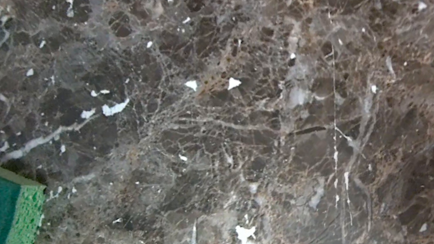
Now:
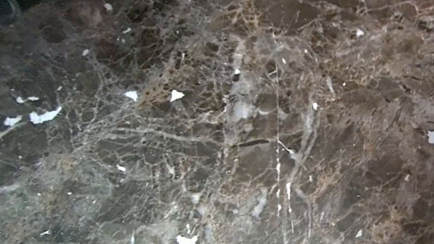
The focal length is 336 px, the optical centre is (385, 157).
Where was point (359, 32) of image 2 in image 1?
[421, 5]
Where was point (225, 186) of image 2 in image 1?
[282, 175]
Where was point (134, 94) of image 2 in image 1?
[193, 84]
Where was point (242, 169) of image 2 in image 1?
[298, 158]
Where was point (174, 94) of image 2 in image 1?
[231, 82]
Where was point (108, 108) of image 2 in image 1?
[171, 99]
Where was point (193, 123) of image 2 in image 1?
[250, 111]
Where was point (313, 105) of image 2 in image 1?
[371, 88]
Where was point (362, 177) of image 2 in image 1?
[426, 165]
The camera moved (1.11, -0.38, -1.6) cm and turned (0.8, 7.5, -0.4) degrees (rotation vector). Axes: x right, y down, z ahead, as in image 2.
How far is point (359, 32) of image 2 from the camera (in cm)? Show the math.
In image 1: (421, 5)
Lens distortion: small, but non-square pixels can throw off triangulation
Depth ~ 18.7 cm
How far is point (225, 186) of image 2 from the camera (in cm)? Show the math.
In image 1: (282, 175)
Lens distortion: small
With the camera's turn undone = (282, 175) rotated by (-0.8, -7.5, 0.4) degrees = (231, 180)
Disparity in x = 231 - 225 = 6 px, too small to triangulate
Depth ~ 18.9 cm
